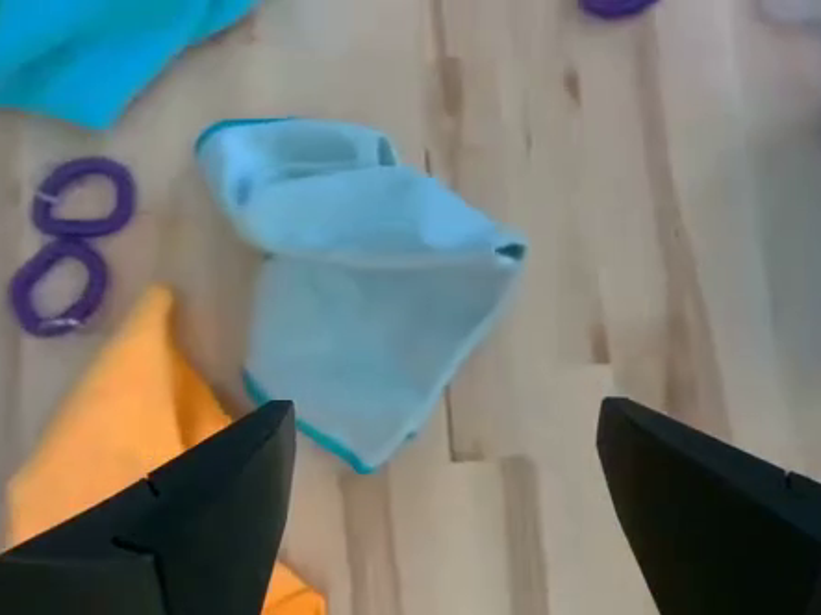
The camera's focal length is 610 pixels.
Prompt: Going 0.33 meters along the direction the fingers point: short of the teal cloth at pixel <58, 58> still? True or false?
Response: False

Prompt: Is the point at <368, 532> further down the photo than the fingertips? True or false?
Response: True

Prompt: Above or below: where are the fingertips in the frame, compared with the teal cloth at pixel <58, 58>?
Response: Below

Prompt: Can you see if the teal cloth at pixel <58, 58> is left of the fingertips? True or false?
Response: True

